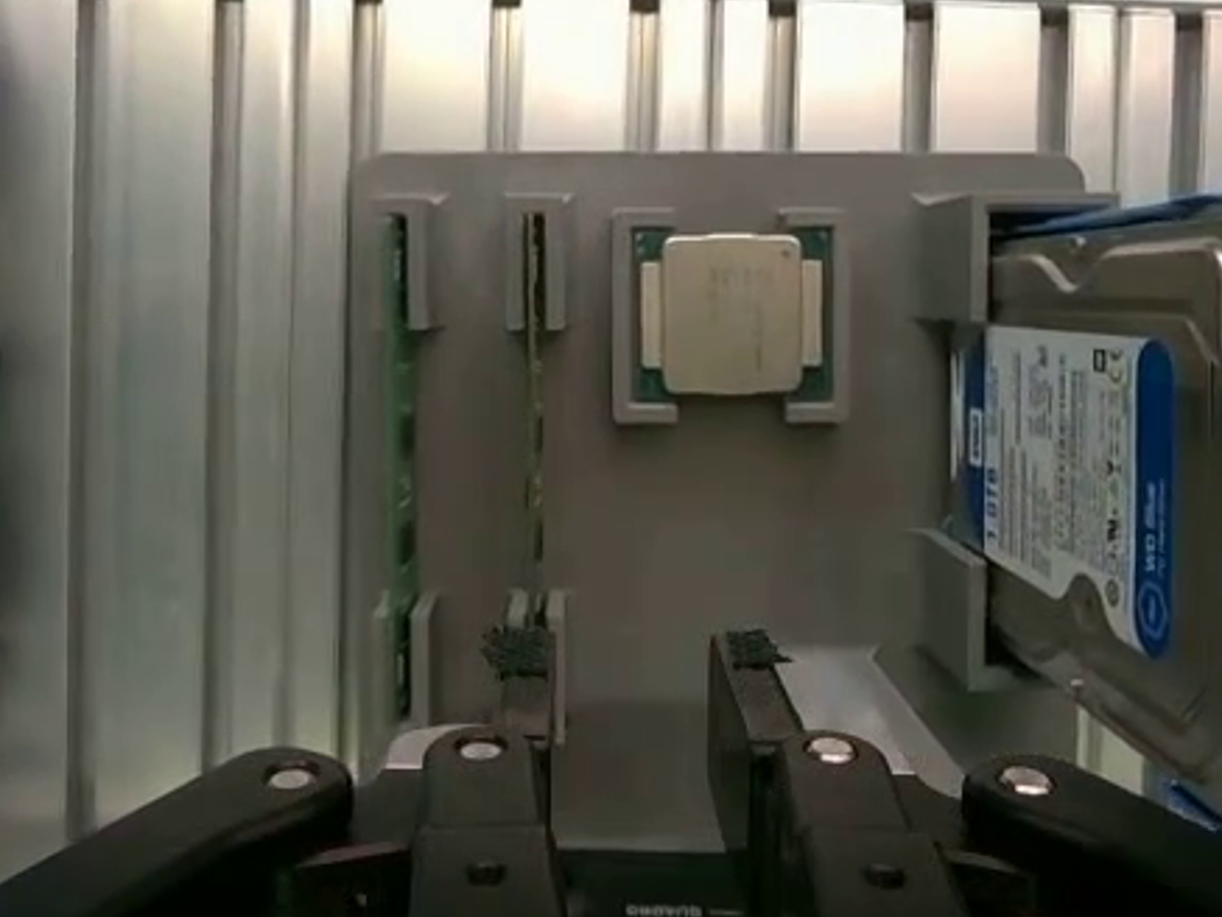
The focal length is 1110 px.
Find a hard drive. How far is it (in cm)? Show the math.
Location: (1195, 543)
Edge pixels: (1191, 219), (1191, 786)
Span in pixels = 786 - 219 = 567 px
Real span ≈ 9.9 cm
Depth = focal length * real span / span in pixels = 1110 * 9.9 / 567 = 19.4 cm
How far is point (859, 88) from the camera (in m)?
0.319
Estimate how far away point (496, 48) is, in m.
0.322
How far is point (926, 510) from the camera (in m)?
0.315
